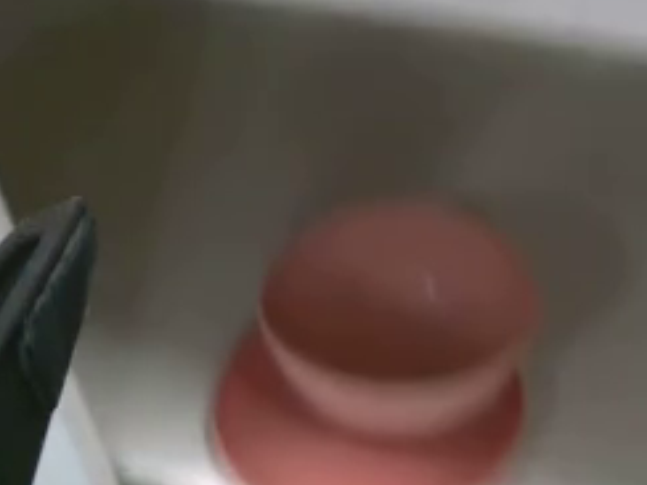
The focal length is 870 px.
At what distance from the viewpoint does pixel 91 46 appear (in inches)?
30.47

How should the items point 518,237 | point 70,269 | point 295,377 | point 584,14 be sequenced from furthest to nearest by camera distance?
point 518,237
point 295,377
point 584,14
point 70,269

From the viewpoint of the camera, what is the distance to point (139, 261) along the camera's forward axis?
1.923 feet

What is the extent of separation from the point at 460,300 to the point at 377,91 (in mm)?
268

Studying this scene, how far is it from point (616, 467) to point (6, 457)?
1.286 ft

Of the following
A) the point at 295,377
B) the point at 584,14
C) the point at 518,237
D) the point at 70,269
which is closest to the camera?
the point at 70,269

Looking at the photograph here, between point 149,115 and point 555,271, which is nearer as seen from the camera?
point 555,271

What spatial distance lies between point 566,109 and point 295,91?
0.211m

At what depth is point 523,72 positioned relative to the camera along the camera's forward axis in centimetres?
68.9

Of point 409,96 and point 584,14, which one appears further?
point 409,96

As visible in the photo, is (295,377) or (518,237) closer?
(295,377)

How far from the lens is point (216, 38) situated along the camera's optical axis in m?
0.764

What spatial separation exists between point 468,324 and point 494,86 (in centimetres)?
27.7

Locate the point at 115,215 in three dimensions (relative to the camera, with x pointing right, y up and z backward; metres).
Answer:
(-0.142, 0.017, -0.619)

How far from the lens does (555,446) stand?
0.445 metres

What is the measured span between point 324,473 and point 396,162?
0.265 meters

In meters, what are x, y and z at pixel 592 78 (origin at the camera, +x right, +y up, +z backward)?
(0.212, 0.128, -0.674)

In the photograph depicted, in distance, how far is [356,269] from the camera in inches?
19.51

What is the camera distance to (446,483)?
41.7 cm

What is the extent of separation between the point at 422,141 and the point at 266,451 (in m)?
0.282

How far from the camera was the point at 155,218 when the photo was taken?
61.2cm

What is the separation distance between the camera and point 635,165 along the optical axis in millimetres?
594

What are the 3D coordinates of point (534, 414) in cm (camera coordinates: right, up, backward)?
(11.4, -9.3, -46.0)
